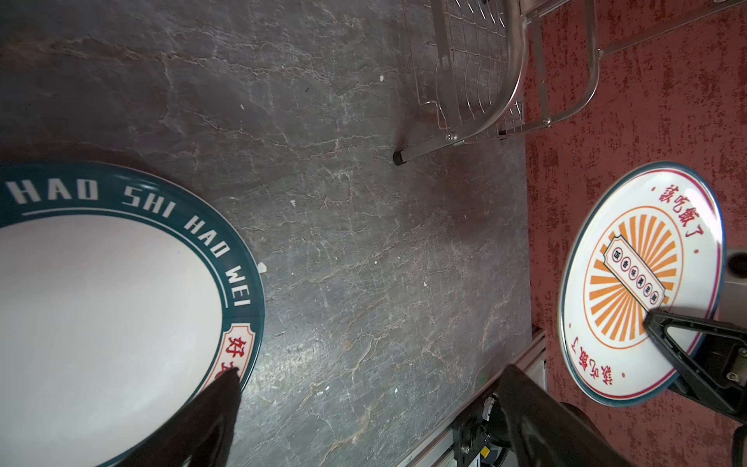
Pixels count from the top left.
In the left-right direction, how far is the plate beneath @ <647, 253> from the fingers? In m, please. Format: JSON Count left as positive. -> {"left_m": -0.225}
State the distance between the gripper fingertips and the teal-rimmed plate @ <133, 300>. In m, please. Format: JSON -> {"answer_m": 0.162}
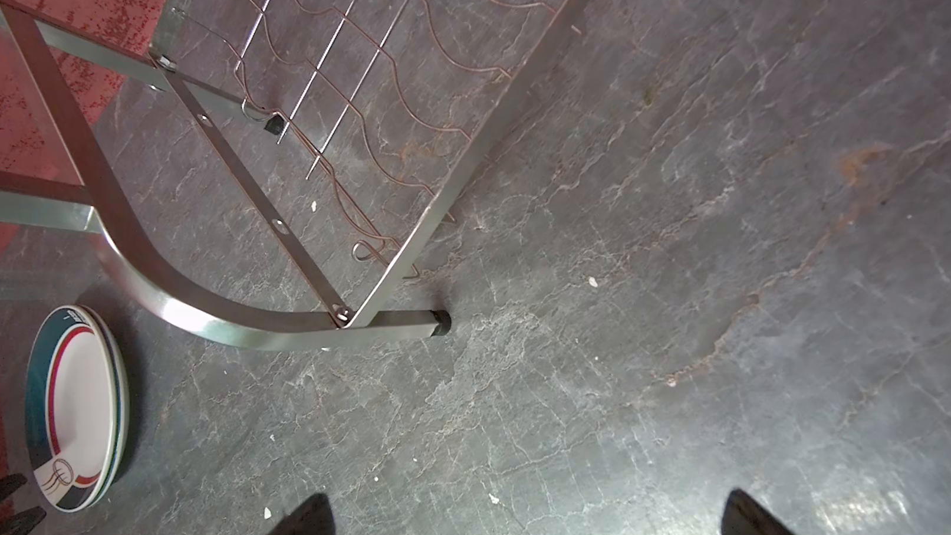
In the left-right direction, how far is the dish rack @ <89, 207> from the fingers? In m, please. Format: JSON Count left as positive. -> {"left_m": 0.161}
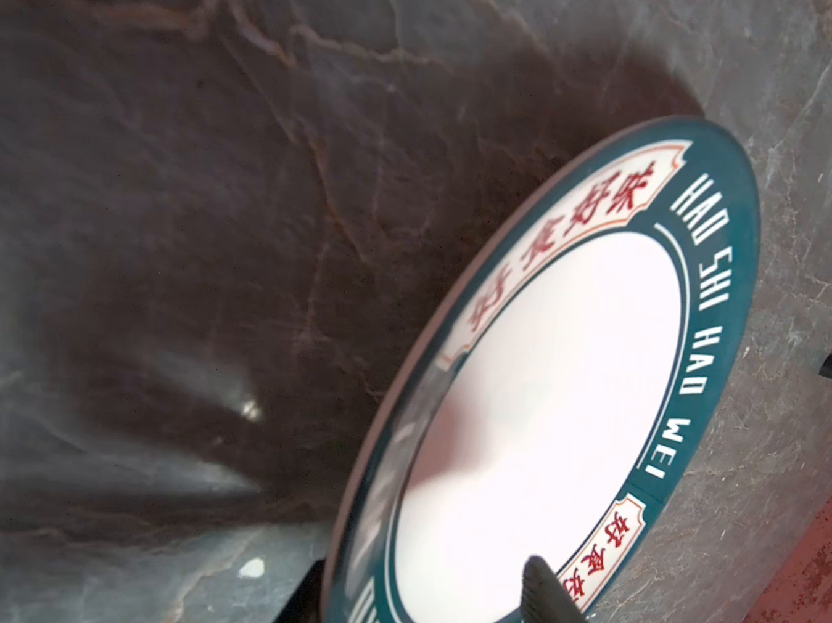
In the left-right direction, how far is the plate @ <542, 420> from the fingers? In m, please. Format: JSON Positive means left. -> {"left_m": -0.036}
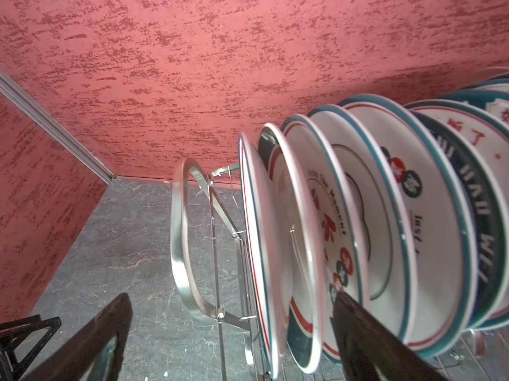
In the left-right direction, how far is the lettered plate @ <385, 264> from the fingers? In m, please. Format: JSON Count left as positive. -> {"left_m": -0.096}
